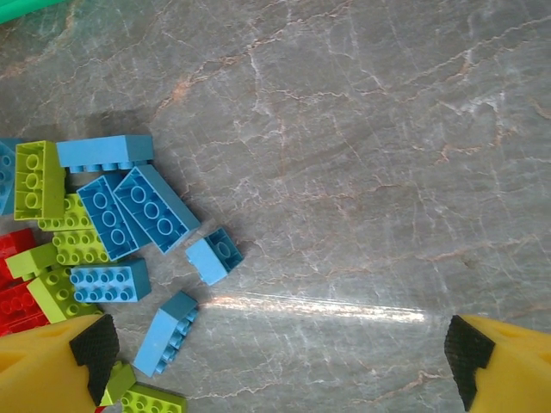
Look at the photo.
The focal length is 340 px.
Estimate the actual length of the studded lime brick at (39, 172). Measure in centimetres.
approx. 6.4 centimetres
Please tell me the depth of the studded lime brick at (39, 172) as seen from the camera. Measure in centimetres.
approx. 27.6 centimetres
